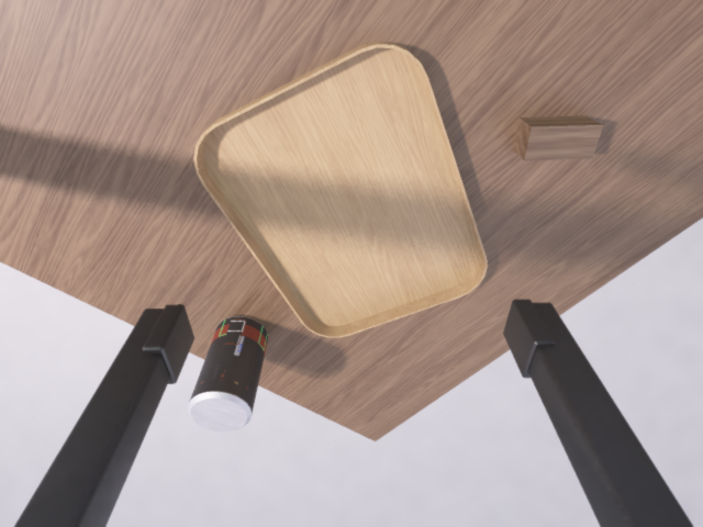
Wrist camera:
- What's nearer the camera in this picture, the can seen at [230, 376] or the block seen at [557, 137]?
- The block.
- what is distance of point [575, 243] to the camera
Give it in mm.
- 455 millimeters.
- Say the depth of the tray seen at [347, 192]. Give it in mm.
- 413 millimeters.
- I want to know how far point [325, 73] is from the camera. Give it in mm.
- 350 millimeters.
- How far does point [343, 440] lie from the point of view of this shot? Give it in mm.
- 1985 millimeters.
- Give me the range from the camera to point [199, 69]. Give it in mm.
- 350 millimeters.
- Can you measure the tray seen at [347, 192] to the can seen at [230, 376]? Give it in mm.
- 228 millimeters.
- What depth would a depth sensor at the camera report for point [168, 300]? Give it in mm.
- 493 millimeters.
